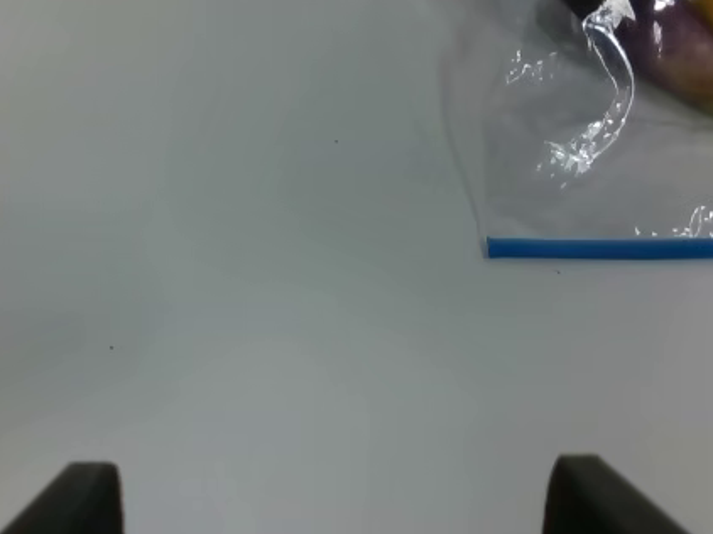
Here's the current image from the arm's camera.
Prompt: Would the bag located at (617,130) have to move rightward in the picture to reach its centre? Return JSON.
Response: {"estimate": "no"}

Prompt: Moving the bag located at (617,130) which way, right or left, would make it more off-centre in the picture? Return JSON.
Response: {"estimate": "right"}

